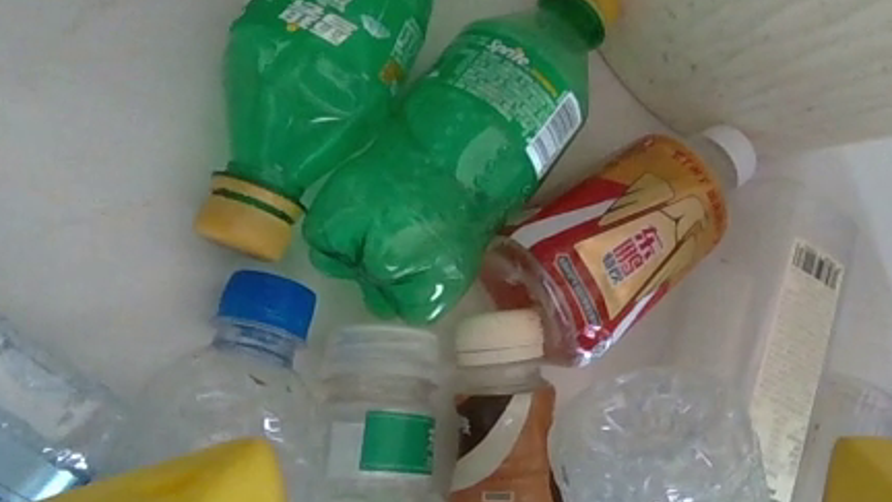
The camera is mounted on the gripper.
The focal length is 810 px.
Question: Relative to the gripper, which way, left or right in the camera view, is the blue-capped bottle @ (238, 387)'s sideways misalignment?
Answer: left

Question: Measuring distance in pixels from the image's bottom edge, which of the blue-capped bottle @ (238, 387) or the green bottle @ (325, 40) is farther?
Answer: the green bottle

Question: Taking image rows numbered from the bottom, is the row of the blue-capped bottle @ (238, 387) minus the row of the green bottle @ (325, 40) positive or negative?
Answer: negative

